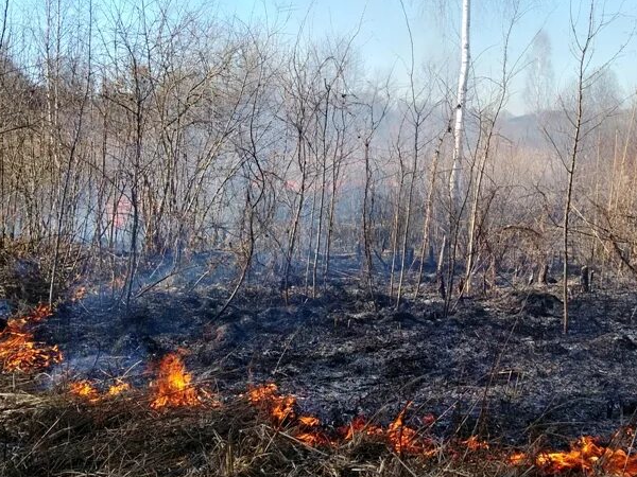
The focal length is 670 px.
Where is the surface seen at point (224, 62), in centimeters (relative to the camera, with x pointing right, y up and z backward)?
(-96, 184, -722)

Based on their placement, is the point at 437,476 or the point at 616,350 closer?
the point at 437,476

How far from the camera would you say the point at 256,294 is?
6.44 meters

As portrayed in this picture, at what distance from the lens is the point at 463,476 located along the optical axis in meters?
2.74

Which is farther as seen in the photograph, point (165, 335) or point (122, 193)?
point (122, 193)

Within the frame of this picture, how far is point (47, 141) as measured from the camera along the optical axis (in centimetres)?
727

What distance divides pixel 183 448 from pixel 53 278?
3.12m

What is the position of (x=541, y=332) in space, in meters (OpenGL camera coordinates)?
(1.78, -0.75, -5.17)

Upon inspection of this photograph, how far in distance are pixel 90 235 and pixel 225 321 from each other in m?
2.10

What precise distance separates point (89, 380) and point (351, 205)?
5.72 metres

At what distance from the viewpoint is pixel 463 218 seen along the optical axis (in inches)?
294

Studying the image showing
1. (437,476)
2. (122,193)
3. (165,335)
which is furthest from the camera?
(122,193)

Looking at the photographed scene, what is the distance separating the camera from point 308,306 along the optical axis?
6096 mm

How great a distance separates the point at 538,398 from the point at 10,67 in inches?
230

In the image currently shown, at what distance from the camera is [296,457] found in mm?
3099

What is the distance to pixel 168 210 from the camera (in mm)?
7090

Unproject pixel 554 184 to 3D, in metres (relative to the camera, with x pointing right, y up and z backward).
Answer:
(3.04, 0.69, -8.38)

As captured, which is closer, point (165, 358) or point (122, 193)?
point (165, 358)

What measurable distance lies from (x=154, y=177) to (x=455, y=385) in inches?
167

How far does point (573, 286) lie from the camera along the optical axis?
6.80 metres

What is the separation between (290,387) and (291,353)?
0.71m

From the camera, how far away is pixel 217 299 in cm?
634

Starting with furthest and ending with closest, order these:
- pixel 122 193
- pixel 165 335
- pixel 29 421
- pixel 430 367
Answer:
pixel 122 193
pixel 165 335
pixel 430 367
pixel 29 421
